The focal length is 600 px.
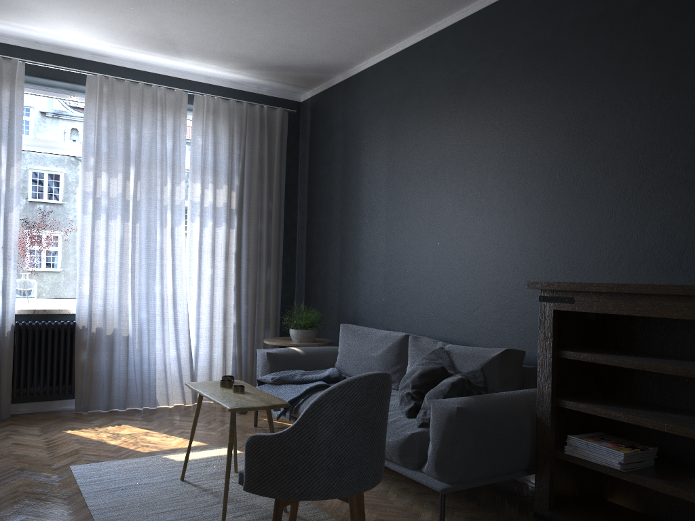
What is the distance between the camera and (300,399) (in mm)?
3918

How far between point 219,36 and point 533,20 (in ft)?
7.84

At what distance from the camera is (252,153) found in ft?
18.7

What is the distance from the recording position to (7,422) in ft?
14.8

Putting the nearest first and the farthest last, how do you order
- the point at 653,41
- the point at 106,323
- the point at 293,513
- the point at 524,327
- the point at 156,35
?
the point at 293,513, the point at 653,41, the point at 524,327, the point at 156,35, the point at 106,323

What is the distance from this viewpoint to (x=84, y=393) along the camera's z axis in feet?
16.1

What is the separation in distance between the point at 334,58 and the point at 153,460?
342 cm

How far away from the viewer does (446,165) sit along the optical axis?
4.19m

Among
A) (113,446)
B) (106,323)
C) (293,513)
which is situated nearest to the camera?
(293,513)

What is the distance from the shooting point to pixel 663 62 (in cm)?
287

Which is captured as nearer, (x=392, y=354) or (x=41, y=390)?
(x=392, y=354)

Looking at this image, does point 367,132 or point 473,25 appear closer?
point 473,25

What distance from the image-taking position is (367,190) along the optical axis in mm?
5043

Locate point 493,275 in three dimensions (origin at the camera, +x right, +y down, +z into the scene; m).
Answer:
(0.92, 0.03, 3.77)

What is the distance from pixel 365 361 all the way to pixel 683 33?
2.69 metres

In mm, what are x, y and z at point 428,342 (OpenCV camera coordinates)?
(523, 466, 3882)

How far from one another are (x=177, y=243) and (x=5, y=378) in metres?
1.69

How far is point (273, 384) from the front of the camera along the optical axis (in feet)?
14.0

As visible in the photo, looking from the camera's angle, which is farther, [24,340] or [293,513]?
[24,340]

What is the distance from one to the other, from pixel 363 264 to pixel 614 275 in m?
2.35

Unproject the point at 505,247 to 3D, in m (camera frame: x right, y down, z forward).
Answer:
(0.97, -0.14, 3.69)

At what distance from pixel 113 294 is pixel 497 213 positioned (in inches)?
126

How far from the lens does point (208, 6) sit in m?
4.14
